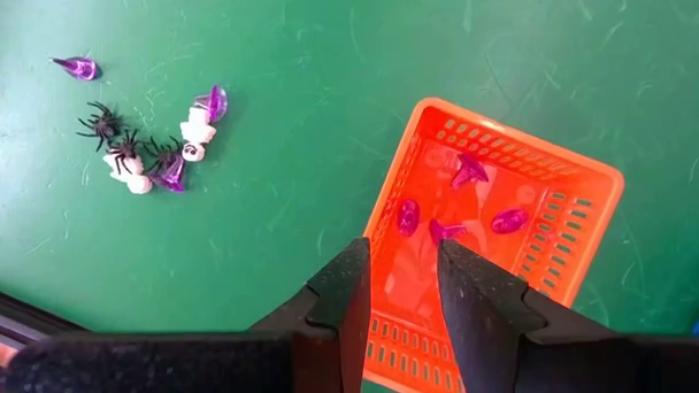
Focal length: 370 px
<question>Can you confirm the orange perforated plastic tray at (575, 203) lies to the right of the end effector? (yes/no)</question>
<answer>yes</answer>
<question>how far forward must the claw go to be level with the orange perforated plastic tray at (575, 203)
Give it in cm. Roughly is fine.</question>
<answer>10</answer>
